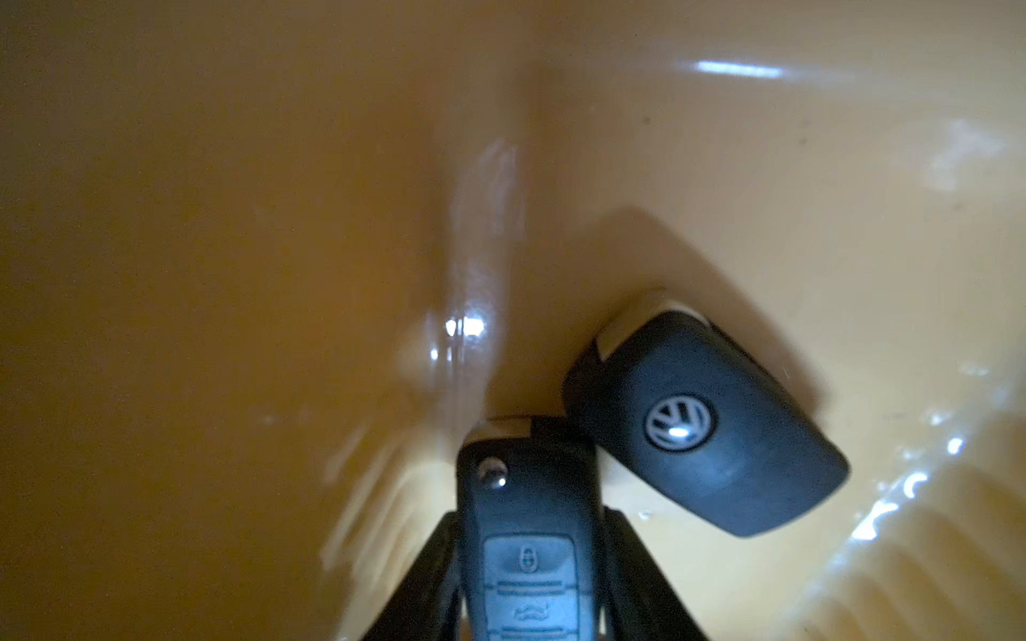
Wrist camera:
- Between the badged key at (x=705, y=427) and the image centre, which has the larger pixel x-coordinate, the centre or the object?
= the object
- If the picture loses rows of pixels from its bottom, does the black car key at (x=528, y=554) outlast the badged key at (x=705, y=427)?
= no
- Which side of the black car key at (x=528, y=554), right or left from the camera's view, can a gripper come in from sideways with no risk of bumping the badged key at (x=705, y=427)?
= left
